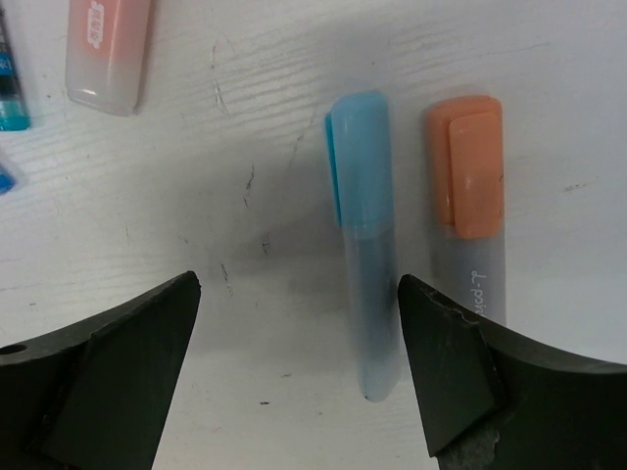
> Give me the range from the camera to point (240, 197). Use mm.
approx. 152 millimeters
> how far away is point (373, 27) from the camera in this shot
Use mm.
approx. 126 millimeters
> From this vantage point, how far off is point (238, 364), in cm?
approx. 18.3 centimeters
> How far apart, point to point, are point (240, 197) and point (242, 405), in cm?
approx. 10.8 centimeters
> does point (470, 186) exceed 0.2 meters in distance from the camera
nope
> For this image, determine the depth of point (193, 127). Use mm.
approx. 143 millimeters
